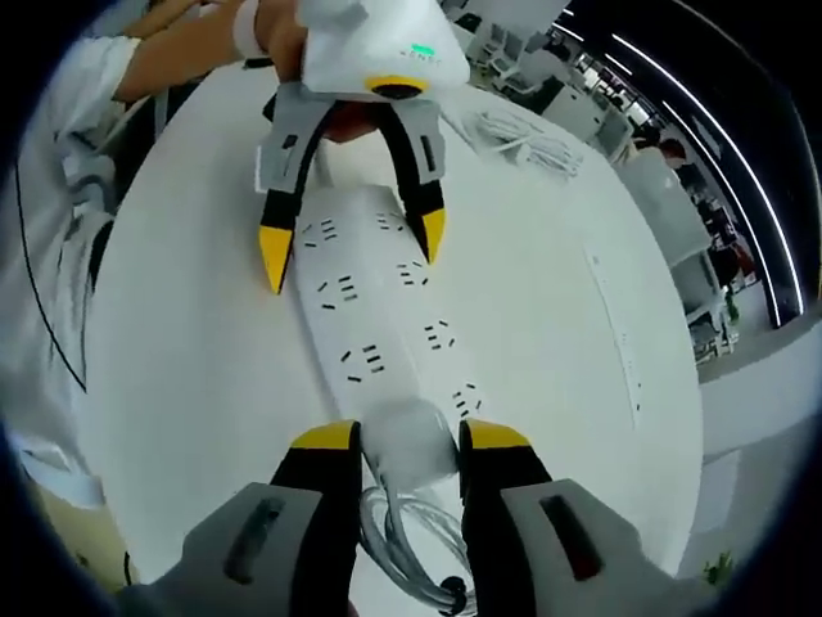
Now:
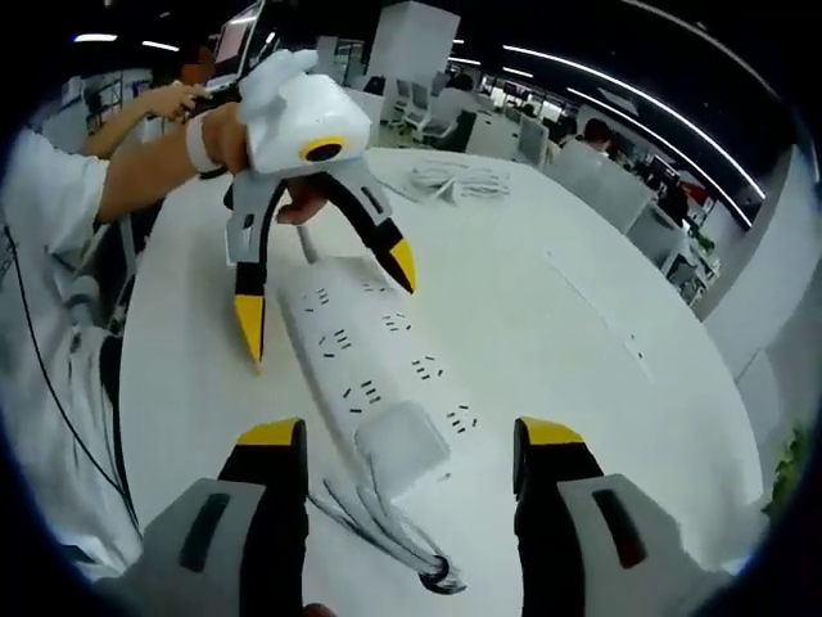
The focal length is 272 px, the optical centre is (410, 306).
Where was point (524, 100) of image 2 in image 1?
[616, 92]
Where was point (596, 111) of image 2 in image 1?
[682, 134]
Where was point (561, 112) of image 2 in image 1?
[648, 119]
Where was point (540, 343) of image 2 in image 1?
[549, 356]
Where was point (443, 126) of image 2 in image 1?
[527, 84]
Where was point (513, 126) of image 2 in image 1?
[597, 111]
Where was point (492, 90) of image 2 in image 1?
[587, 69]
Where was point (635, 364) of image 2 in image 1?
[627, 411]
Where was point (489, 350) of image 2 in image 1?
[495, 345]
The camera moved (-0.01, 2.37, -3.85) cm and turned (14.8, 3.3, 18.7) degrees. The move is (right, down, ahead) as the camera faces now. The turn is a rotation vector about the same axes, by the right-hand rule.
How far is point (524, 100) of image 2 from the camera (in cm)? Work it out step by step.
Match in image 1: (616, 92)
Lens distortion: too large to triangulate
Depth ≈ 351.7 cm
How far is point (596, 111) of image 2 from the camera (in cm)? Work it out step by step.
Match in image 1: (682, 134)
Lens distortion: too large to triangulate
Depth ≈ 295.7 cm
